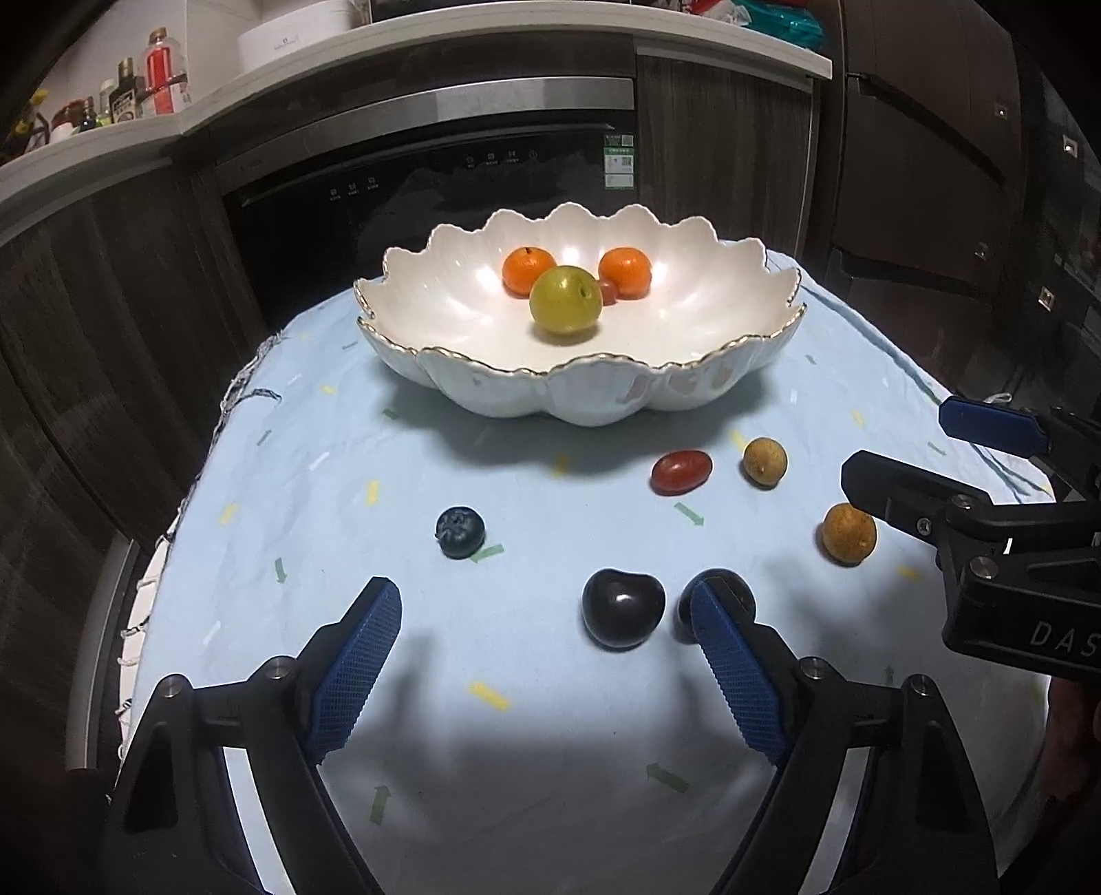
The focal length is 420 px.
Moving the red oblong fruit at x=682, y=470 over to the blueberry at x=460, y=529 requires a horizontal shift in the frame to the left.
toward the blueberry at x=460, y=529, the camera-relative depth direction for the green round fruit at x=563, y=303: closer
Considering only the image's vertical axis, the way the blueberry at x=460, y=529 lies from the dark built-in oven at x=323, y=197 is down.
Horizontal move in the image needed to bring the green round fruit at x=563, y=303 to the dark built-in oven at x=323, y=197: left.
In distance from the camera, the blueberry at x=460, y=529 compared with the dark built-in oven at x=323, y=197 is closer.
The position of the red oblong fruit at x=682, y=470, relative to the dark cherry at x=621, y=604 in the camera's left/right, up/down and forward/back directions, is 3.7 centimeters right, 4.4 centimeters up and 5.2 centimeters forward.
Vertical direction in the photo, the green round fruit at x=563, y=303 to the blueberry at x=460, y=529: down.
